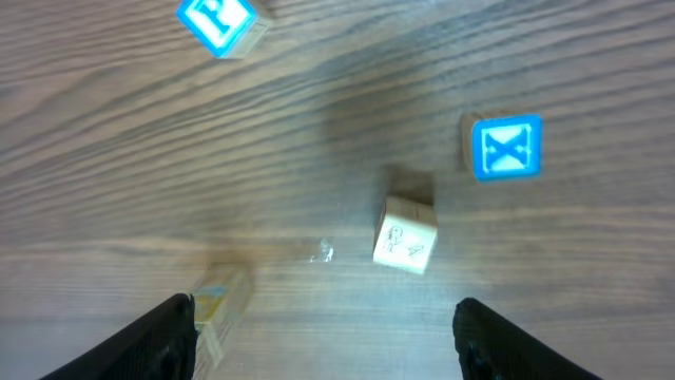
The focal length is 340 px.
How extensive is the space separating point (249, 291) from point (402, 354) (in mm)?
124

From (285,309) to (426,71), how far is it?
0.632 feet

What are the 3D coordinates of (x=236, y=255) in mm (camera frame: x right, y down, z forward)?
(-71, 49, 248)

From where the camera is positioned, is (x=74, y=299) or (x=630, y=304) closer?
(x=630, y=304)

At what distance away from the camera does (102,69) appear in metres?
0.213

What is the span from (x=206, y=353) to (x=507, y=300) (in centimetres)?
19.2

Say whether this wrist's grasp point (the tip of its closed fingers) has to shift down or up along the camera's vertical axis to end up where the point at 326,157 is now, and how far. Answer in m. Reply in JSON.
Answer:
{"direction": "up", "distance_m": 0.054}

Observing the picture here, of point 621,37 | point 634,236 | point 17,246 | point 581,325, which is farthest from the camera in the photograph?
point 17,246

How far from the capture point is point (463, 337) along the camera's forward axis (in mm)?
90

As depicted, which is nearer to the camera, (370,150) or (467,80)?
(467,80)

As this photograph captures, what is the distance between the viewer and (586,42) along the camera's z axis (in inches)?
6.58

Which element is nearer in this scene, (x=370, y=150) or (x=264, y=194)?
(x=370, y=150)

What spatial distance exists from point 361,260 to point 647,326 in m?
0.186

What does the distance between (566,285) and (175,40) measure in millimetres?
283

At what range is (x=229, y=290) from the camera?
22.5 cm

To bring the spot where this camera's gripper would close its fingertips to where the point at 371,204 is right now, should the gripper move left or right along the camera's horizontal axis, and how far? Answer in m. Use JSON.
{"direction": "right", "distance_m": 0.024}

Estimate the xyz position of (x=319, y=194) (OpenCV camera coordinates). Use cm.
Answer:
(-1.0, 0.4, 21.9)

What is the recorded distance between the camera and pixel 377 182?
21.0 cm

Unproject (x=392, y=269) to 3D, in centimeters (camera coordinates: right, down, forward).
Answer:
(3.9, 5.5, 23.1)

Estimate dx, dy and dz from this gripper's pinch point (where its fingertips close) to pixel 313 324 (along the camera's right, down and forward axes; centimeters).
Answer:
(-1.6, 6.8, 16.4)

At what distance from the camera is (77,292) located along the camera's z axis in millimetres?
288

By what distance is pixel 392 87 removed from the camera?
189mm

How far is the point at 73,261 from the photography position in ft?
0.903

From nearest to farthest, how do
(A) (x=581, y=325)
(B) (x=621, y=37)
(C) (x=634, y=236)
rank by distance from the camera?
1. (B) (x=621, y=37)
2. (C) (x=634, y=236)
3. (A) (x=581, y=325)

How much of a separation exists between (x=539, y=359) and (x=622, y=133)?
0.173 metres

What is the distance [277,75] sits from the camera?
19.7cm

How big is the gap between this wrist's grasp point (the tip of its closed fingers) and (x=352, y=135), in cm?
12.7
